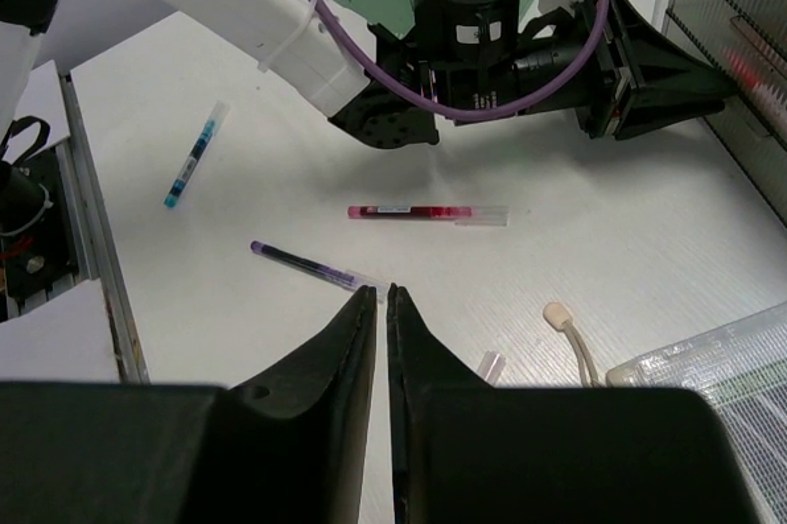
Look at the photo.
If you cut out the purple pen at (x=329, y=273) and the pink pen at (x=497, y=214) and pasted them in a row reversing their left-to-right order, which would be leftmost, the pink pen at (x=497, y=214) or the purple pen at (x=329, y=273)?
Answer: The pink pen.
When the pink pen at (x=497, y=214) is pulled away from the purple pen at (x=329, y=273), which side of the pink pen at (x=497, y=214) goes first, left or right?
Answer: Right.
